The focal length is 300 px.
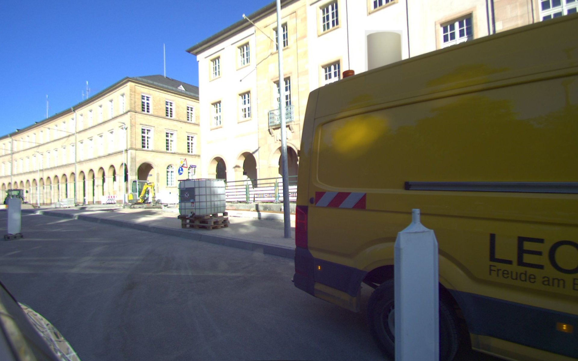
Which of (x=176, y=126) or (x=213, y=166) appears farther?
(x=176, y=126)

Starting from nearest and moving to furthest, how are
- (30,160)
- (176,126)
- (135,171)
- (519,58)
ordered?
(519,58) → (135,171) → (176,126) → (30,160)

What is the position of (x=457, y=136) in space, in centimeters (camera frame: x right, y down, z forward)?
(126, -30, 218)

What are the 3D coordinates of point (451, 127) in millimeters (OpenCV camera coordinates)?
(1221, -371, 2197)

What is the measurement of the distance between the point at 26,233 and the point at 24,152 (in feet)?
195

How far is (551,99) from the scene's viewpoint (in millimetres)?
1843

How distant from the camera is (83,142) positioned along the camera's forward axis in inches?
1631

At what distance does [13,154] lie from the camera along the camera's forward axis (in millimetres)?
57661

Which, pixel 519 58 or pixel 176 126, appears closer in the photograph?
pixel 519 58

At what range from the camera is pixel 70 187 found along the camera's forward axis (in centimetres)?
4424

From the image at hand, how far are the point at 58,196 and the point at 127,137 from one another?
2212 cm

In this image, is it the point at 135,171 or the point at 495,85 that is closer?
the point at 495,85

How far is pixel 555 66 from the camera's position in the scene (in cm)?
185

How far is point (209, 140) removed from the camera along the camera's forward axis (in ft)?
82.4

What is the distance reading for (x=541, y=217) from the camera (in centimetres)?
183

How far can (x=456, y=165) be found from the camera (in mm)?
2177

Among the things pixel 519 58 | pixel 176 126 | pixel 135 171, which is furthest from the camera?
pixel 176 126

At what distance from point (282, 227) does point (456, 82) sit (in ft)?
30.0

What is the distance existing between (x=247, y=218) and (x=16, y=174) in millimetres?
64583

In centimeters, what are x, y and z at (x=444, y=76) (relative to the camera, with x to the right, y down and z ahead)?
(122, -76, 229)

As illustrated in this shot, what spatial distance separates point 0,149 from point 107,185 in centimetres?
4389

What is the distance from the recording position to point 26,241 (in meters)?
8.64

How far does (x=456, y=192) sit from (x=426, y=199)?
206 millimetres
